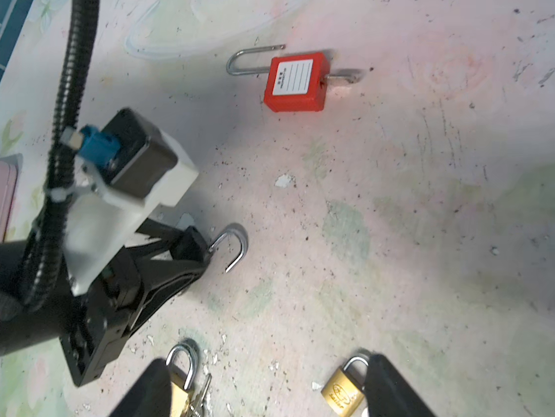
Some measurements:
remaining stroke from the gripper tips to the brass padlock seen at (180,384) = 0.107 m
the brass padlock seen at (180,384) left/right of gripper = Left
